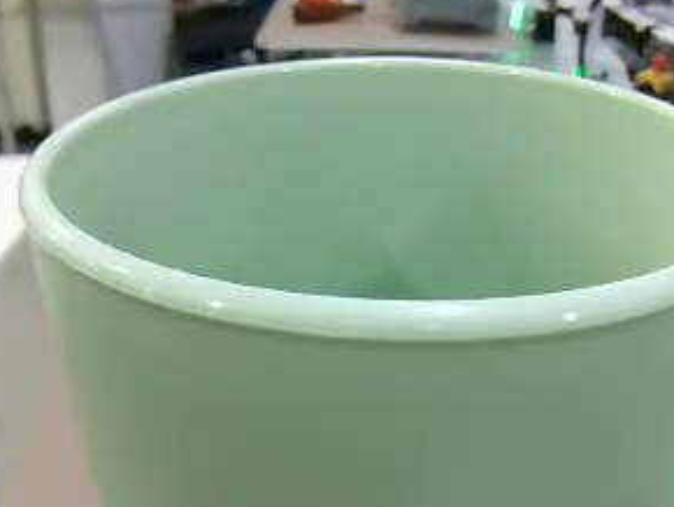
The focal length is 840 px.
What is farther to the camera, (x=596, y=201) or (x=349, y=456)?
(x=596, y=201)

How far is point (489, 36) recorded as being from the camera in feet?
6.163

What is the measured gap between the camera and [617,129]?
4.20 inches

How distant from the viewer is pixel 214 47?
301.6cm

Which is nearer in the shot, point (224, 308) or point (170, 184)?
point (224, 308)

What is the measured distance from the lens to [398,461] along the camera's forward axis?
2.42 inches

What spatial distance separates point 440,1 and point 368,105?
1.851 m

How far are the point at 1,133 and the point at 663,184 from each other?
4016mm

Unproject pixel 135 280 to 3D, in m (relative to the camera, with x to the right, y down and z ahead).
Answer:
(-0.015, 0.002, 0.062)

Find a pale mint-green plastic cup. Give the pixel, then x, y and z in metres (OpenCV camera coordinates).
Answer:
[391,475], at (0.004, 0.017, 0.062)

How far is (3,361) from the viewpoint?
2.150 metres

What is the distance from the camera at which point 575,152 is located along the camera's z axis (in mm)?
112

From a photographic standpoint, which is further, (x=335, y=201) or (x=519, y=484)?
(x=335, y=201)

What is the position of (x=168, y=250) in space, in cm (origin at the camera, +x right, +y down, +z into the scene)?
(-2.2, -0.1, 11.1)

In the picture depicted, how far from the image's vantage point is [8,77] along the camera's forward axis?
354.4 centimetres

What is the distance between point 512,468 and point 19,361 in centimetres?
227.4

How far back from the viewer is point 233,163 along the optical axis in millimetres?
116
